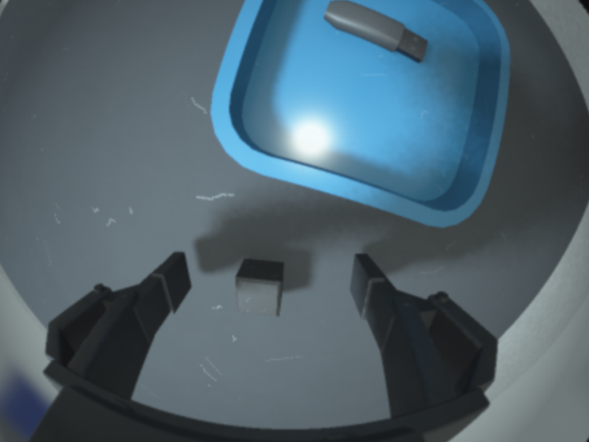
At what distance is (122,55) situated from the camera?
2.93 inches

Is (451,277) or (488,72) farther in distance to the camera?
(451,277)

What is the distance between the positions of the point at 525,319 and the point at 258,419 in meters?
2.550

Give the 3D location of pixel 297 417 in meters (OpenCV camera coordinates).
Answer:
(0.004, 0.193, 0.165)

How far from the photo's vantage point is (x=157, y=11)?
0.067 meters

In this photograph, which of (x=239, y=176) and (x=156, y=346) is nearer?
(x=239, y=176)

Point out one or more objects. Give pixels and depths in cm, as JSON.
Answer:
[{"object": "cube", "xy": [259, 286], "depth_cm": 9.0}, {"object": "USB stick", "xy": [375, 29], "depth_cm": 6.2}, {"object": "tray", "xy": [367, 94], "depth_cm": 7.9}]

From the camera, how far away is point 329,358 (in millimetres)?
130

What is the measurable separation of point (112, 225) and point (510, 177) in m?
0.235

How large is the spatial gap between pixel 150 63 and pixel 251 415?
0.951 ft

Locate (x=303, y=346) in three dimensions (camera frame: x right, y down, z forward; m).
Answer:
(0.006, 0.078, 0.126)

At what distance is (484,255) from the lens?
0.103 meters

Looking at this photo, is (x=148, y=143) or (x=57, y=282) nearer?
(x=148, y=143)

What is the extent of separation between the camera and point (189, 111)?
0.086 m

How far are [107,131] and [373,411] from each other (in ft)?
1.008

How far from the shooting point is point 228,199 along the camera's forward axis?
0.324 feet

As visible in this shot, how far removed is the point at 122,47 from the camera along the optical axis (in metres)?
0.073

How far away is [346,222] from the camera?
10.0 centimetres
